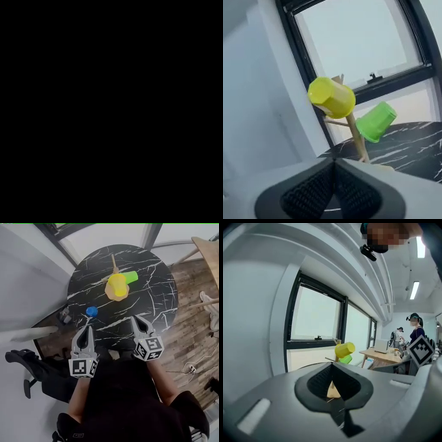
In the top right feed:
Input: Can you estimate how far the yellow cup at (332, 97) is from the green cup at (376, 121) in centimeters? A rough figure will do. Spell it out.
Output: Twelve centimetres
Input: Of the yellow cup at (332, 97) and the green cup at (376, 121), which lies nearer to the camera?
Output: The yellow cup
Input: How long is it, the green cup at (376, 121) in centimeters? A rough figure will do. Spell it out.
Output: Nine centimetres
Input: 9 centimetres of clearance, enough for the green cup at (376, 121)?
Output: Yes
